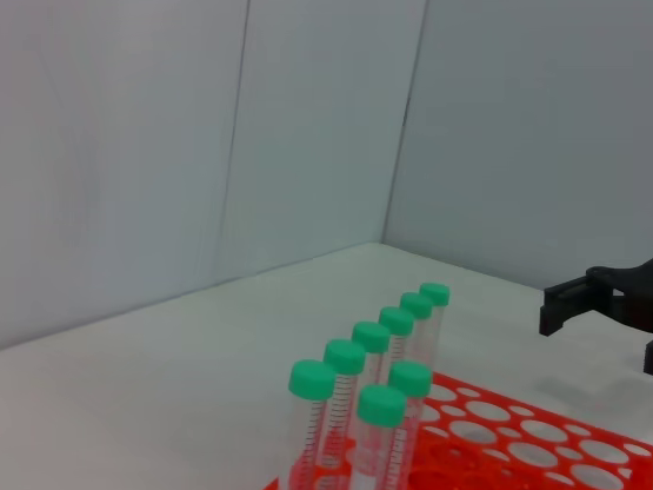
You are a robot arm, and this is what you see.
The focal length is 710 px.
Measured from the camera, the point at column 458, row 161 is 100.3 cm away.
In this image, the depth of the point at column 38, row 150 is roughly 53.1 cm.
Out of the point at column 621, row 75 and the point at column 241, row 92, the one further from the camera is the point at column 621, row 75.
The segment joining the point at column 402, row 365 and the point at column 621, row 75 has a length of 68.7 cm.
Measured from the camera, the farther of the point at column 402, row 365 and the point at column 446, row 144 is the point at column 446, row 144.
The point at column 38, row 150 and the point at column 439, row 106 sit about 61.2 cm from each other.
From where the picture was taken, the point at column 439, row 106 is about 100.4 cm away.
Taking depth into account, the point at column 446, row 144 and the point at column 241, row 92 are 39.1 cm apart.
